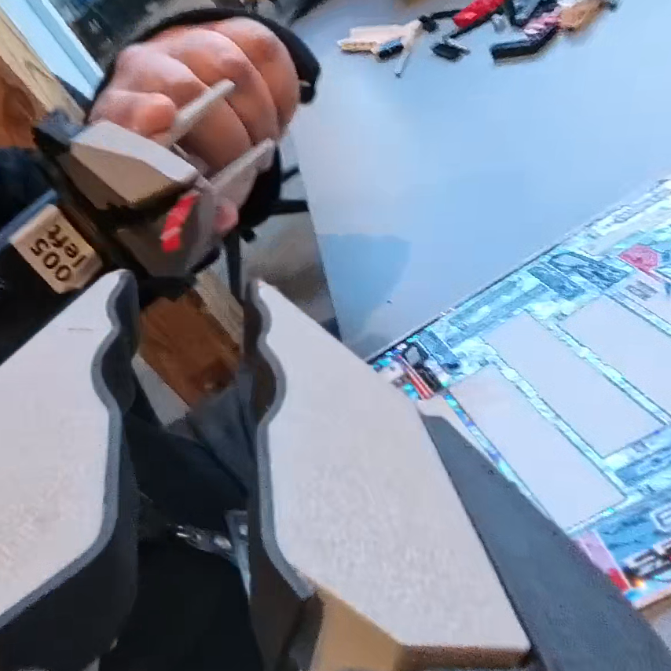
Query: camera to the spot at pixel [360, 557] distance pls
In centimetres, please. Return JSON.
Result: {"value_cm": 7.5}
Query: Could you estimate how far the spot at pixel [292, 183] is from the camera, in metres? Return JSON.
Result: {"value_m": 2.056}
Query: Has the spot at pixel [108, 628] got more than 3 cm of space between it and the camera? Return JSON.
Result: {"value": true}
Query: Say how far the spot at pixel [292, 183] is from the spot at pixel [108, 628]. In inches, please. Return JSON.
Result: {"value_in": 81.0}
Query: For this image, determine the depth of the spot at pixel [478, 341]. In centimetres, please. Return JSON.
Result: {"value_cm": 31.8}
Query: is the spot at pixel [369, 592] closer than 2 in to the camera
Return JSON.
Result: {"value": false}
